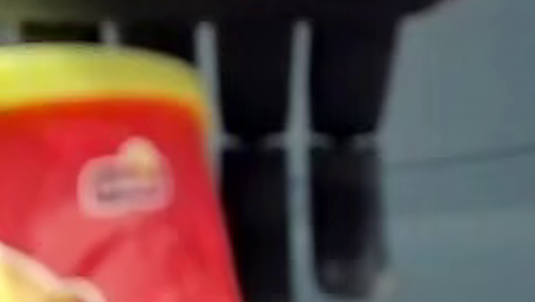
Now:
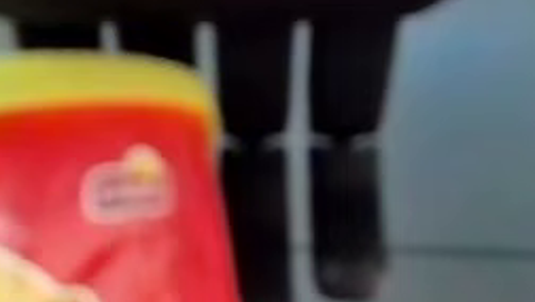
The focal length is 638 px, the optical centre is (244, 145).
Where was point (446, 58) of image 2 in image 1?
out of view
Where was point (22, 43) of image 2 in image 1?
on the gripper
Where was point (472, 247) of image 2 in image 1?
out of view
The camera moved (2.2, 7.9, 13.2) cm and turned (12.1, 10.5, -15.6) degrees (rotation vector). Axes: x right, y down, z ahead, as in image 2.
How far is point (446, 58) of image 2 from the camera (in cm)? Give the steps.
Same point in image 1: out of view, so can't triangulate
Estimated depth ≈ 25.2 cm
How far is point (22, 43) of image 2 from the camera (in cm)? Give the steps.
Same point in image 1: it moves with the camera, so can't triangulate
Estimated depth ≈ 10.5 cm
